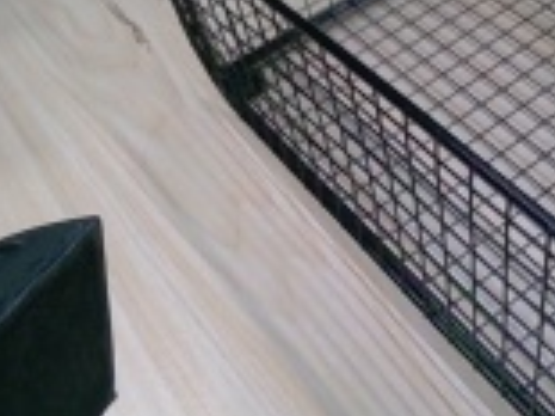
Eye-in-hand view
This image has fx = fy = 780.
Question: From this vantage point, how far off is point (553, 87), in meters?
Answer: That's 0.321 m.

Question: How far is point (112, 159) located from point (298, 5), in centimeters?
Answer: Around 12.5 cm.

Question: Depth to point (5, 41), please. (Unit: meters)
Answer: Close to 0.440 m.

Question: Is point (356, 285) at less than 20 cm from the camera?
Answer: No.

